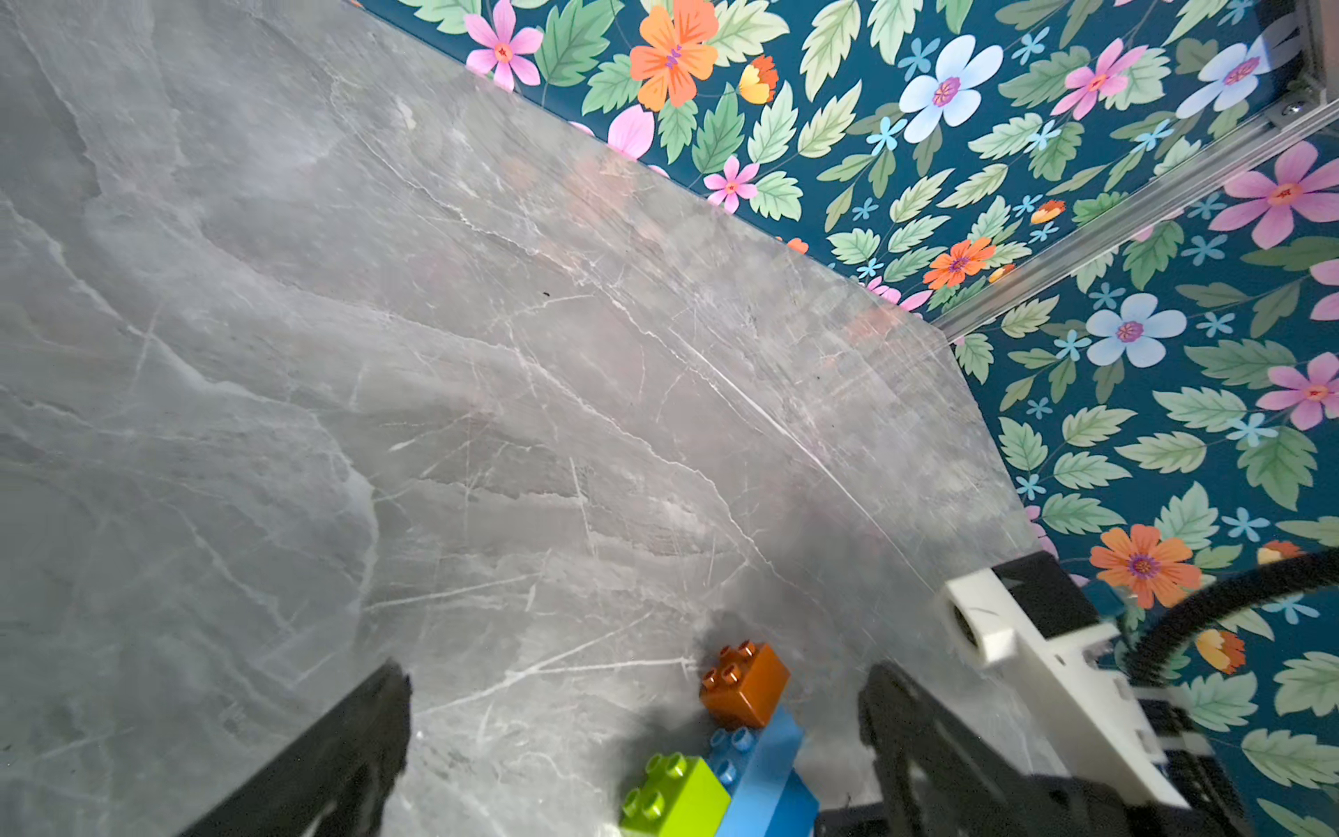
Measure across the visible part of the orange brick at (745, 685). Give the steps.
True span ≈ 4.3 cm
Opposite edges: (719, 723), (772, 648)
Span in the image = sqrt((772 - 719)^2 + (723 - 648)^2) = 92 px
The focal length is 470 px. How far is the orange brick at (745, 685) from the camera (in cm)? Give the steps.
Depth = focal length * true span / span in the image = 470 * 4.3 / 92 = 22.0 cm
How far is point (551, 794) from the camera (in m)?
0.18
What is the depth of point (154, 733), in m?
0.14
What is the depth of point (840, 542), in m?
0.35
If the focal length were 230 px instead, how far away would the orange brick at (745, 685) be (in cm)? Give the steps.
Depth = focal length * true span / span in the image = 230 * 4.3 / 92 = 10.8 cm
